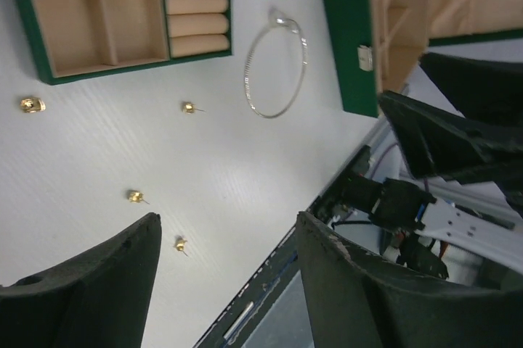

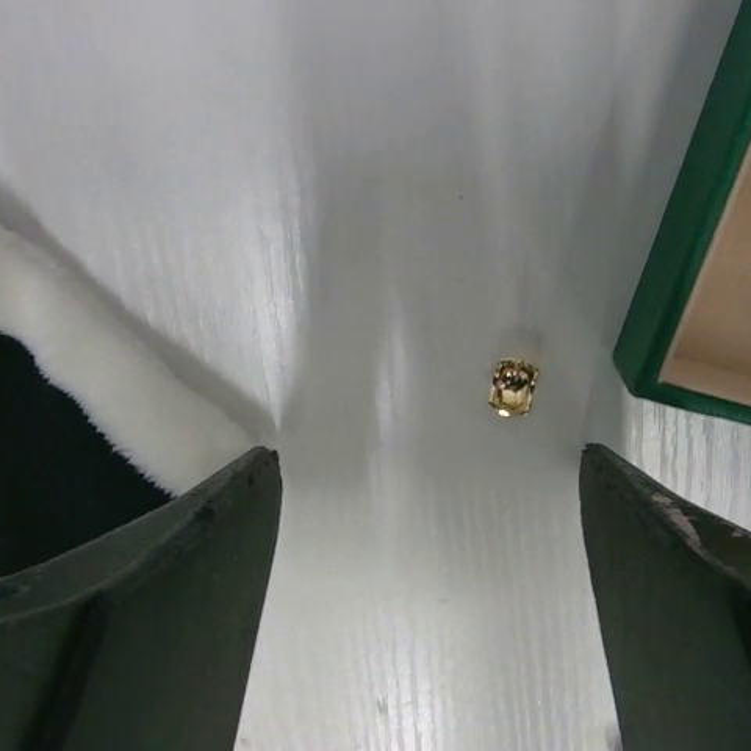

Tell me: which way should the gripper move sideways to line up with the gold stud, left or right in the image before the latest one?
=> left
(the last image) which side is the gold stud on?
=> right
